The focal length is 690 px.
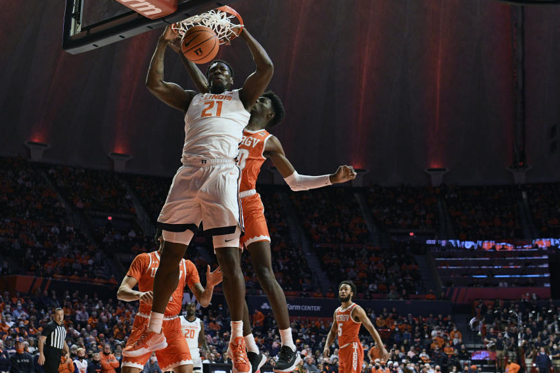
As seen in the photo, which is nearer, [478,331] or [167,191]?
[478,331]

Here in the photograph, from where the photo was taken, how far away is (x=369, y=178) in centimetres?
3946

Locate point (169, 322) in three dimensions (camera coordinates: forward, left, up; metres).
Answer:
(8.36, 1.34, -1.64)

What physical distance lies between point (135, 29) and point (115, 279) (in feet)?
70.5

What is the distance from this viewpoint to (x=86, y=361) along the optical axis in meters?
15.3

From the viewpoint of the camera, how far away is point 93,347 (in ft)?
53.9

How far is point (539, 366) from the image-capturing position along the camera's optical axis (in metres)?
23.9

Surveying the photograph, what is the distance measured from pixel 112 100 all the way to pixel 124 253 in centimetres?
766

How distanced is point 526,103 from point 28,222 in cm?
2433

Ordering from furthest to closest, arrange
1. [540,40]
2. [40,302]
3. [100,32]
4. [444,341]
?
[540,40]
[444,341]
[40,302]
[100,32]

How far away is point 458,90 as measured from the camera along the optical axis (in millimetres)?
34119

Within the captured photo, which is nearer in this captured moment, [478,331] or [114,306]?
[114,306]

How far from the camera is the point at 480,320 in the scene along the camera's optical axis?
96.5 ft

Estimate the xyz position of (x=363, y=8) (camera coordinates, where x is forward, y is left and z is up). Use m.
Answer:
(30.73, -3.72, 7.92)

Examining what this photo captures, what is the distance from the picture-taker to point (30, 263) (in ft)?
86.8

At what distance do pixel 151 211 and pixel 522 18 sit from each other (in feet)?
64.9

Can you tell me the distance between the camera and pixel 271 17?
3069cm

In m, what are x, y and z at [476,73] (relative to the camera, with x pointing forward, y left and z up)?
(33.59, -9.56, 5.47)

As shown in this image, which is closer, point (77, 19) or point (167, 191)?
point (77, 19)

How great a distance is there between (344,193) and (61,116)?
614 inches

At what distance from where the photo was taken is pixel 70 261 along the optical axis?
27585mm

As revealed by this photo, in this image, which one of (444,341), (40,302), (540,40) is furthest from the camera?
(540,40)

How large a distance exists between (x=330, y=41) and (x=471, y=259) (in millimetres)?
13186
